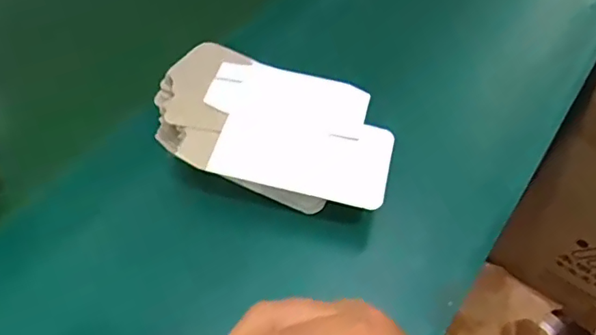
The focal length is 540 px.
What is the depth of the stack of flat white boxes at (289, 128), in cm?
48.7
